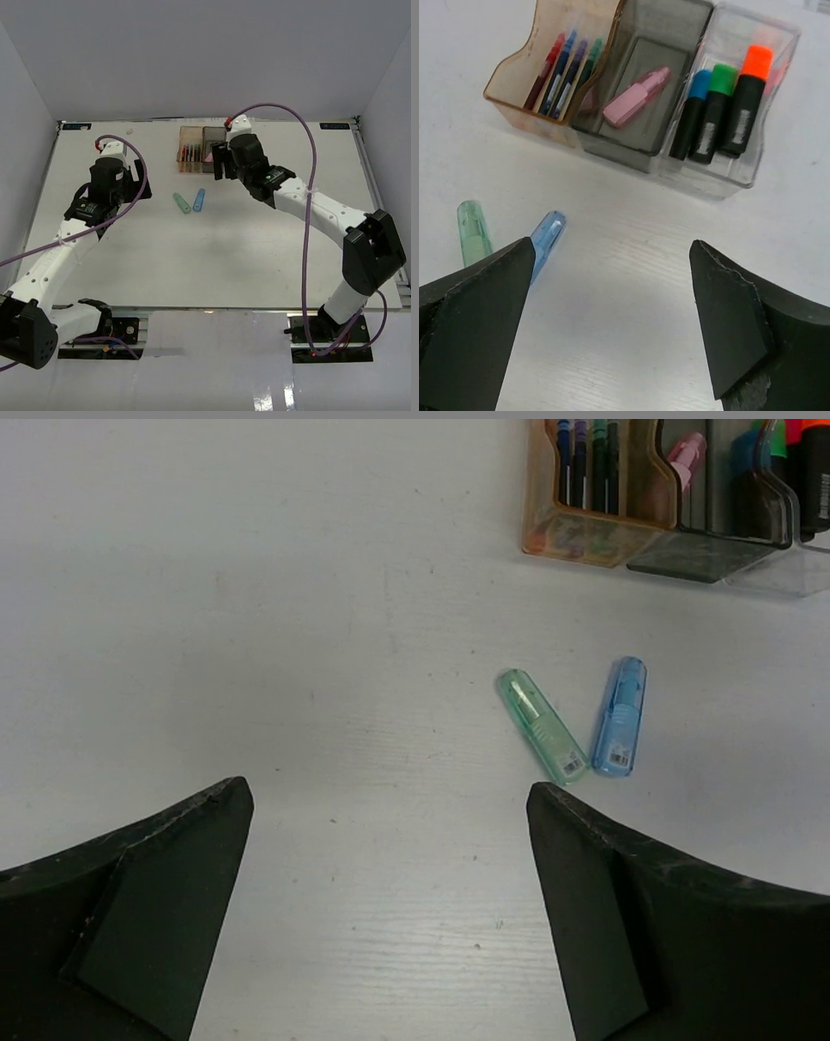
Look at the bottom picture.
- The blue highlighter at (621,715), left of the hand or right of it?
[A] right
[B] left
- A
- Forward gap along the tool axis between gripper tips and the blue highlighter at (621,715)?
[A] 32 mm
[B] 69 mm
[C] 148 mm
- C
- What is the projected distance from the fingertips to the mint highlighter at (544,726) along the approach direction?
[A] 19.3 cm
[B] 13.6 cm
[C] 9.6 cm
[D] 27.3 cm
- B
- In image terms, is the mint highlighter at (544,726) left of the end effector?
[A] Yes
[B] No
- B
